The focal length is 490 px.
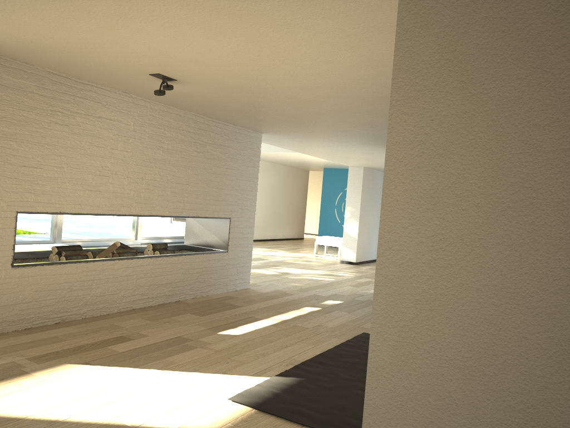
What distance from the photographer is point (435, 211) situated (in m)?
1.53

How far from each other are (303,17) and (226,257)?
3.88 m

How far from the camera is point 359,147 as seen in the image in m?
6.78

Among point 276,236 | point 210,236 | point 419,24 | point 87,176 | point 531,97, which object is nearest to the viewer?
point 531,97

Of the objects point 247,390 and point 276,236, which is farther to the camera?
point 276,236

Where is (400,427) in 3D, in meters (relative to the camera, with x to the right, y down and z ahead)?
(0.37, 0.70, 1.56)

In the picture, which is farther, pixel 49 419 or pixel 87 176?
pixel 87 176

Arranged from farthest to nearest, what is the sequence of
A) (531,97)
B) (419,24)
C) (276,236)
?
(276,236), (419,24), (531,97)

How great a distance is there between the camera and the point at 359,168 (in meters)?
9.79

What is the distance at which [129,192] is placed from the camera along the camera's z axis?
445 centimetres

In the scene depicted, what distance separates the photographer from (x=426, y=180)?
1.55 m

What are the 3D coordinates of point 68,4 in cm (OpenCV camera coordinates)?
(-102, -96, 233)

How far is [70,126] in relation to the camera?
3.91 meters

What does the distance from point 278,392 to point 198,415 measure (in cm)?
54

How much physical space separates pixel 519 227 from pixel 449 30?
63 cm

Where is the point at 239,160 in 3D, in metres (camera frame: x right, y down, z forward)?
(-0.54, -0.56, 5.83)

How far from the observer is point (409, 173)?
1.58 meters

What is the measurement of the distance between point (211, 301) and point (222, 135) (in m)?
1.83

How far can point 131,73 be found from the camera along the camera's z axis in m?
3.60

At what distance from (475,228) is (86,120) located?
135 inches

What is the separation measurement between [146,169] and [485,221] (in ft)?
12.1

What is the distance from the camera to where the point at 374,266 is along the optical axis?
9.80 m

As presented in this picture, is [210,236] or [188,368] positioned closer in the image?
[188,368]
